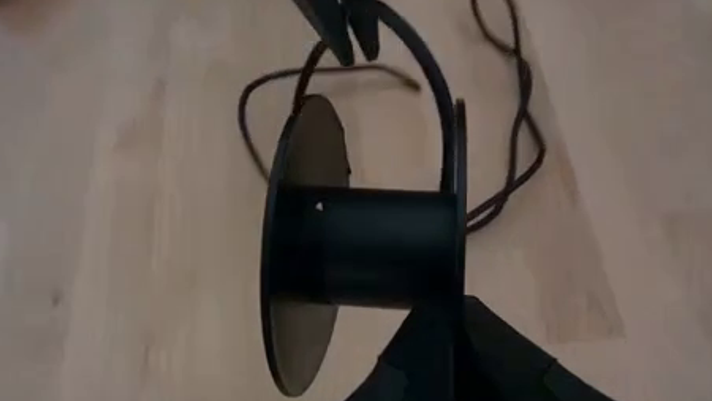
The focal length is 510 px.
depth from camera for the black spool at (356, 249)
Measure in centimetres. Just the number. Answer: 11.3
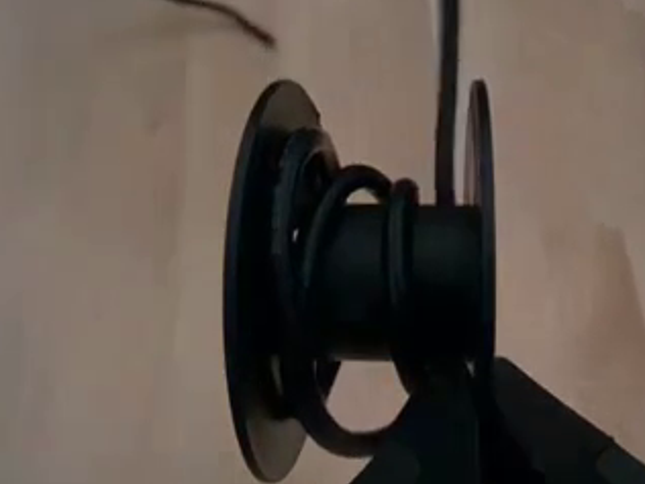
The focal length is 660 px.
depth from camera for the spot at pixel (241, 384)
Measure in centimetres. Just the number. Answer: 10.3
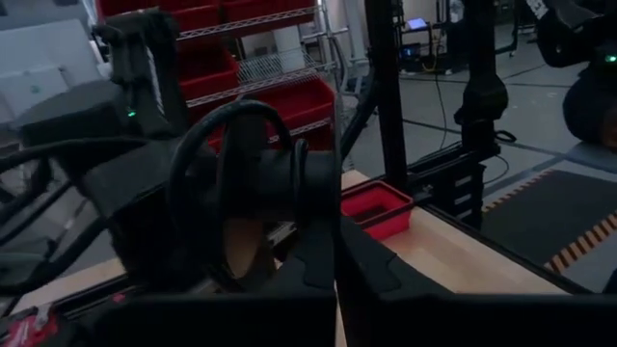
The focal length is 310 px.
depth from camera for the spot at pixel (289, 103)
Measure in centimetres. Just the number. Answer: 201.2
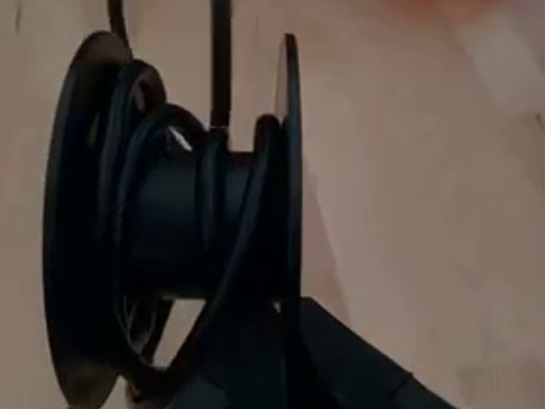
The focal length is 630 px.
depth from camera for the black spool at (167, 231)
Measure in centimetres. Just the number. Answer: 11.2
